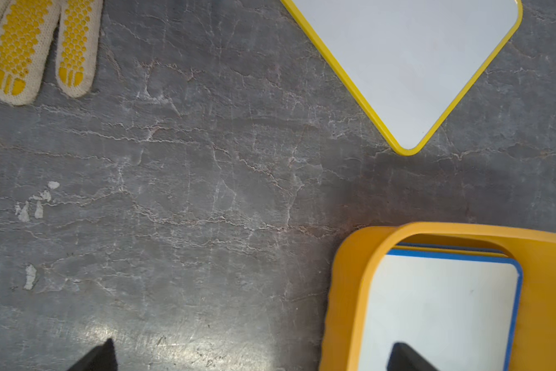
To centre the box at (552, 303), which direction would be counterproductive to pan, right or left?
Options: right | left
left
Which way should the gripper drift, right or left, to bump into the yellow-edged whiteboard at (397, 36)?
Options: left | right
right
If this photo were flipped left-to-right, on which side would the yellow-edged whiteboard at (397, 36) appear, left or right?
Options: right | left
left
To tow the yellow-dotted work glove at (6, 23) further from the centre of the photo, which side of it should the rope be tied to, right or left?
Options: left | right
left
